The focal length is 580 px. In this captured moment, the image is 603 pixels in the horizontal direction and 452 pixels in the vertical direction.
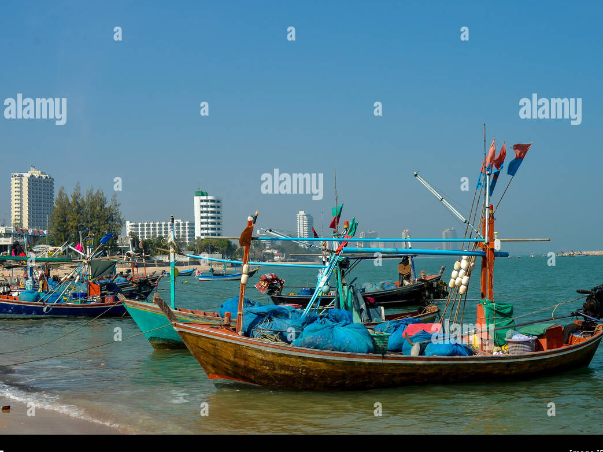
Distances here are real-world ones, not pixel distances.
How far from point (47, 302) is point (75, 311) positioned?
170cm

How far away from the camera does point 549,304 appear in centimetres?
3708

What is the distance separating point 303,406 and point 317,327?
5.60 feet

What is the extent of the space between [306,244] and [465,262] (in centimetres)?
642

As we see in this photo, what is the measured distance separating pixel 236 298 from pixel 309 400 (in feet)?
17.2

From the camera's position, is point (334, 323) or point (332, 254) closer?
point (334, 323)

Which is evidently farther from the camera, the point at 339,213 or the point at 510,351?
the point at 339,213

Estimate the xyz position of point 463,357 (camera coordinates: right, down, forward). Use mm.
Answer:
(3552, 2886, 12962)

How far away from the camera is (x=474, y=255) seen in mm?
13887

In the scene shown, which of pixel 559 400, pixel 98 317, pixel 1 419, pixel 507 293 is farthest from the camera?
pixel 507 293

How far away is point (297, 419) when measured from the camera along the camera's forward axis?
11084 millimetres

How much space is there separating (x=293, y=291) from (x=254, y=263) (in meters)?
35.9

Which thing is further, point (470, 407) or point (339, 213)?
point (339, 213)

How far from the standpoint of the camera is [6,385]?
14138 millimetres

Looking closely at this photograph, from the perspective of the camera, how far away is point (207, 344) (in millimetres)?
12393

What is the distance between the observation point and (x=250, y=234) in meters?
12.0

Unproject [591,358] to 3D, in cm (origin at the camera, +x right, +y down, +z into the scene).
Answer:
(739, 338, 1512)

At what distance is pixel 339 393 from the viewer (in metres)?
12.6

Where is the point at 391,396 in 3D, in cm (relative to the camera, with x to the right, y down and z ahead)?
(192, 365, 1260)

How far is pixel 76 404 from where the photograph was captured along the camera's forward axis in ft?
40.2

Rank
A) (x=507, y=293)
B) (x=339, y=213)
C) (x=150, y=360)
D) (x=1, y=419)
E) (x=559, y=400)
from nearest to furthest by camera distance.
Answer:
(x=1, y=419) < (x=559, y=400) < (x=150, y=360) < (x=339, y=213) < (x=507, y=293)

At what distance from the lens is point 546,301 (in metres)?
39.0

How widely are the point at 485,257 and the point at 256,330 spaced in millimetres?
5936
